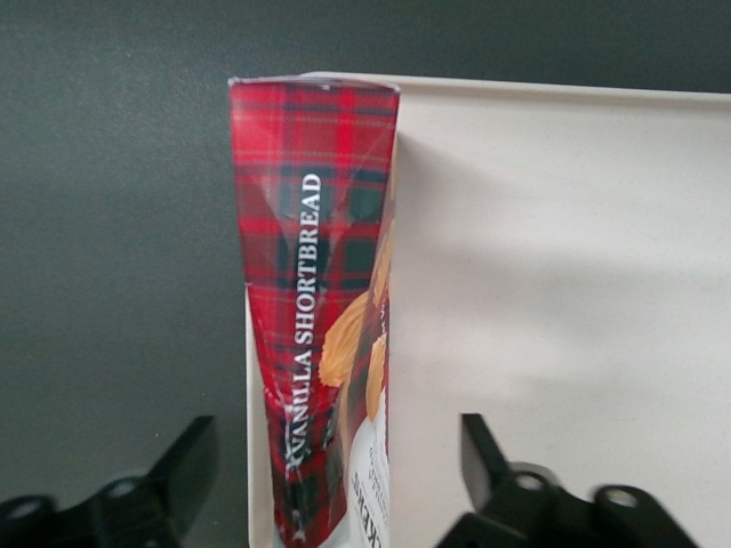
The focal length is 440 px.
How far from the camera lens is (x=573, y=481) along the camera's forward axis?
0.777 ft

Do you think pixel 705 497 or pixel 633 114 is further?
pixel 705 497

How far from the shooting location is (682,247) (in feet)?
0.70

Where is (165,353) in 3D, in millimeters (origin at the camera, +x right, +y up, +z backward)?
(-104, -37, -225)

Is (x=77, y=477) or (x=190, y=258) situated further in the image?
(x=77, y=477)

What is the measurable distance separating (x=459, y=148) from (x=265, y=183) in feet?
0.42

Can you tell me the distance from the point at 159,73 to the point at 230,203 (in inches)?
2.56

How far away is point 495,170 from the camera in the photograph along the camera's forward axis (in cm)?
20.6

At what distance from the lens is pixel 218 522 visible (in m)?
0.24

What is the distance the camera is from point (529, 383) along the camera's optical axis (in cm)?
22.6

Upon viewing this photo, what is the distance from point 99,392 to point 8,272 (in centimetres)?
7.4

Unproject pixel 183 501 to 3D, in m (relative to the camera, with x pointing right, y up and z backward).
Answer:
(-0.051, -0.061, -0.121)

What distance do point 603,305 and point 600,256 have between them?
2.5 centimetres

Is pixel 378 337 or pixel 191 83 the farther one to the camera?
pixel 191 83

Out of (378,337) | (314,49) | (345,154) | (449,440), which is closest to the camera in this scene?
(345,154)

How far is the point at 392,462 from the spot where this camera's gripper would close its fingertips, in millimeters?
88

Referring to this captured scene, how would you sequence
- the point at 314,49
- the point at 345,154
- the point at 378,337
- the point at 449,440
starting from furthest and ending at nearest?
the point at 449,440, the point at 314,49, the point at 378,337, the point at 345,154

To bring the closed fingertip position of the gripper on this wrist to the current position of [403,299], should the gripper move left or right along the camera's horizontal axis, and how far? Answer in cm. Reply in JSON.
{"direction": "right", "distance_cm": 2.9}

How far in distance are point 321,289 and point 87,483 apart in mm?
226

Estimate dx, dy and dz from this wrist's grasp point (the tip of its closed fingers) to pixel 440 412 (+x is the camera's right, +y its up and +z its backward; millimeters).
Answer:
(49, -16, -66)

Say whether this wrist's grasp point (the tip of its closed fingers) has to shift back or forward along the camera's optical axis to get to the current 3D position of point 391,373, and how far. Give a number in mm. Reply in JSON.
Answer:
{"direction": "forward", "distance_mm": 62}

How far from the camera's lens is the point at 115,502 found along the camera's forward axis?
10.1cm

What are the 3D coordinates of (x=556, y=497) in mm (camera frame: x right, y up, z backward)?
(44, -51, -102)

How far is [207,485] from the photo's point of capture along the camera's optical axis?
0.459 ft

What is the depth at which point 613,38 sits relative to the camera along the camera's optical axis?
196mm

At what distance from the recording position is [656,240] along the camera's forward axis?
21.2 centimetres

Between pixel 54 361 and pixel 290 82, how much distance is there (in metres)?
0.21
